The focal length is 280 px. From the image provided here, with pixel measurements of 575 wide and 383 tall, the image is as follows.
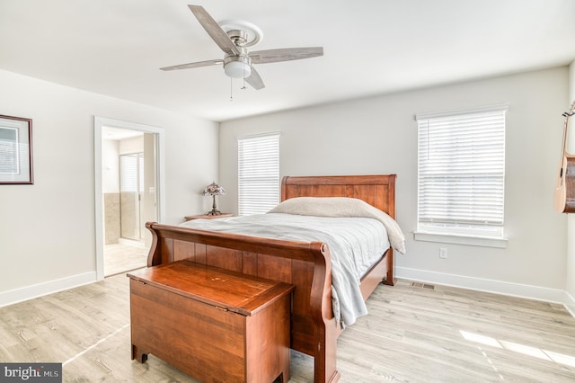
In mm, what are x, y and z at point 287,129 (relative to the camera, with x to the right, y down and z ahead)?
(7, -1000, 4492)

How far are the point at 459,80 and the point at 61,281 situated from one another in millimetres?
5098

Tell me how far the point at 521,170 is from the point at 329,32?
248cm

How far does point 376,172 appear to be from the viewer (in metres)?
3.74

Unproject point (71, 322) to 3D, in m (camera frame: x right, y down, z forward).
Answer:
(-1.91, 1.15, 2.47)

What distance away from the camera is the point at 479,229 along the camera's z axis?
10.5 ft

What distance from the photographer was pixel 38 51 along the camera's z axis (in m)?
2.46

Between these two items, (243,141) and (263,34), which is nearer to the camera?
(263,34)

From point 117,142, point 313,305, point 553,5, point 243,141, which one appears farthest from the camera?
point 117,142

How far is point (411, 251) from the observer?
139 inches

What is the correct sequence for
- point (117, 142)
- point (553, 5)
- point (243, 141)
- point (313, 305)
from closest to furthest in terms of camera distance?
point (313, 305) < point (553, 5) < point (243, 141) < point (117, 142)

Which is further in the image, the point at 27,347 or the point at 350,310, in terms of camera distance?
the point at 27,347

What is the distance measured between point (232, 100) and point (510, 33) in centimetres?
302

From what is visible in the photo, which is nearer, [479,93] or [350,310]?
[350,310]

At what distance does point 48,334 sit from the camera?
225cm

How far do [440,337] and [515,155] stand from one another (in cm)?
209

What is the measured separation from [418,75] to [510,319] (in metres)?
2.51

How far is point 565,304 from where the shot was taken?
2730 millimetres

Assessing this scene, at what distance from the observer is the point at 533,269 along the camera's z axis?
115 inches

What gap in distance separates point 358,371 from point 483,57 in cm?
287

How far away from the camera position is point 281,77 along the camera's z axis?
3086mm

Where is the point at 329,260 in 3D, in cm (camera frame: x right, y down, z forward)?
(24, 39, 158)

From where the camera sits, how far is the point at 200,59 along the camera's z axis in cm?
265
